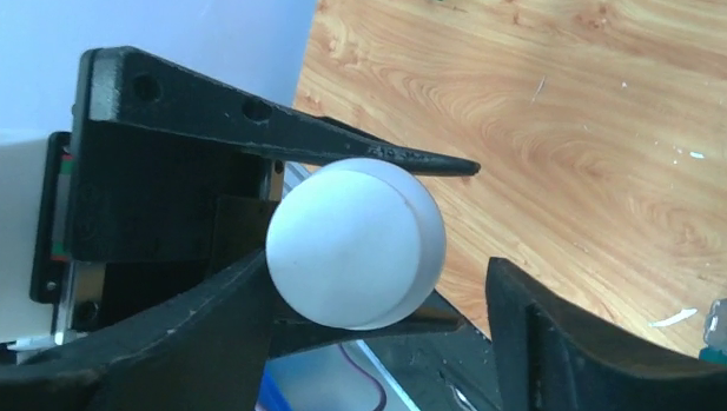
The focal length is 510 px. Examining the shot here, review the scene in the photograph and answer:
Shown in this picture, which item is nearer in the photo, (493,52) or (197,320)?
(197,320)

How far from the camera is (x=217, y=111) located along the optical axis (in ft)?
0.508

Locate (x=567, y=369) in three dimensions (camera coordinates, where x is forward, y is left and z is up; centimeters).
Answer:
(7.5, -3.1, -2.5)

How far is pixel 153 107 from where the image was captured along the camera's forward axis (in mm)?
144

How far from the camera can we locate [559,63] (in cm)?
38.0

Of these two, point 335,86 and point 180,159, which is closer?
point 180,159

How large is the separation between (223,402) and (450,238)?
383mm

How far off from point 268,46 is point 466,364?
1.691 ft

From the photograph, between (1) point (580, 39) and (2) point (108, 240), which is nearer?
(2) point (108, 240)

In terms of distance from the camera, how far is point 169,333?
0.289 feet

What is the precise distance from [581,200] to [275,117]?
0.915 feet

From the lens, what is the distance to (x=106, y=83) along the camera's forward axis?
14.0 centimetres

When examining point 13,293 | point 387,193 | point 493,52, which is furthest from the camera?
point 493,52

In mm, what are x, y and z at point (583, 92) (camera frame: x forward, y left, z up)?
(363, -164, 84)

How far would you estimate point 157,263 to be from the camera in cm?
17.0

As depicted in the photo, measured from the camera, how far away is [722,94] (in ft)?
0.945

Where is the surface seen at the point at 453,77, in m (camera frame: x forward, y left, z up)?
(0.472, -0.086, 0.121)

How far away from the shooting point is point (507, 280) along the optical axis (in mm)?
119

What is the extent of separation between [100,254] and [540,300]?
4.75 inches

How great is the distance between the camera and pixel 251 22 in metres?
0.703

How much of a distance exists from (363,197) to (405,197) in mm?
10

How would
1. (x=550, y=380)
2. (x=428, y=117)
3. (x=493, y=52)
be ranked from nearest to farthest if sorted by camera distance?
(x=550, y=380)
(x=493, y=52)
(x=428, y=117)

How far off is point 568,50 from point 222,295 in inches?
13.78
